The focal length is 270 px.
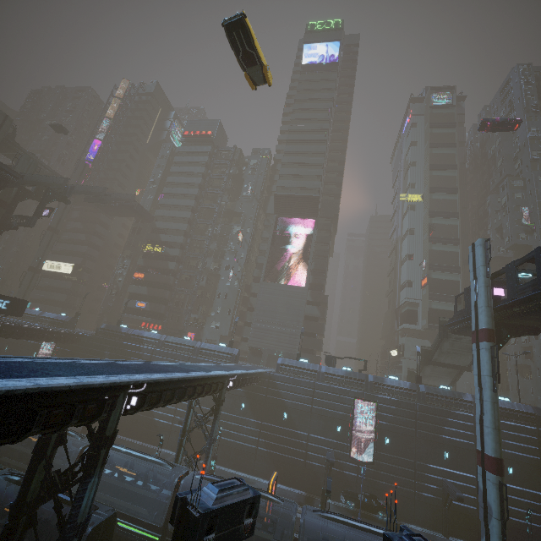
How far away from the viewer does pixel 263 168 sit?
63656 mm

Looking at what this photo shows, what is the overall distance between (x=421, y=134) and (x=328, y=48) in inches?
1193

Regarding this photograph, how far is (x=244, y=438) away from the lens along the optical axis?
34188mm

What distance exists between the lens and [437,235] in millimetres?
55219

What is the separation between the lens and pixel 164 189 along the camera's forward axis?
63.2 meters

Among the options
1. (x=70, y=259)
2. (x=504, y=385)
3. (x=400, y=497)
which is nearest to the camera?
(x=400, y=497)

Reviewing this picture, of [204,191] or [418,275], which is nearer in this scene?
[418,275]

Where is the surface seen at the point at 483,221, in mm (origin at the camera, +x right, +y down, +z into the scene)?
(49242, -11214, 62406)

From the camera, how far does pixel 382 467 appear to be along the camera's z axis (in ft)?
101

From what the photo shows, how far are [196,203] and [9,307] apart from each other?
126 feet

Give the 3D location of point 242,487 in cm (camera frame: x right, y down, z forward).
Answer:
(-98, 750, 935)

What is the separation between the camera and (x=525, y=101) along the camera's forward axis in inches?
2269

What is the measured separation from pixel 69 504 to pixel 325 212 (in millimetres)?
55490

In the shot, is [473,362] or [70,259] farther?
[70,259]

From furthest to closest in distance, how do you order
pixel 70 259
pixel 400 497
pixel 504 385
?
1. pixel 70 259
2. pixel 504 385
3. pixel 400 497

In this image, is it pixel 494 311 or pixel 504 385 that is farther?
pixel 504 385

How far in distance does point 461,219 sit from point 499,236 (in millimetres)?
8493

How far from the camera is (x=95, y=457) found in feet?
35.4

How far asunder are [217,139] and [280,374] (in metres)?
57.9

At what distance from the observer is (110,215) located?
6381cm

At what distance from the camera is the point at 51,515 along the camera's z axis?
1493 centimetres

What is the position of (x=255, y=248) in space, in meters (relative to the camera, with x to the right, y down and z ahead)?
(-3.75, -5.68, 68.56)

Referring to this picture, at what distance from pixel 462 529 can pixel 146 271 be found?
198 feet
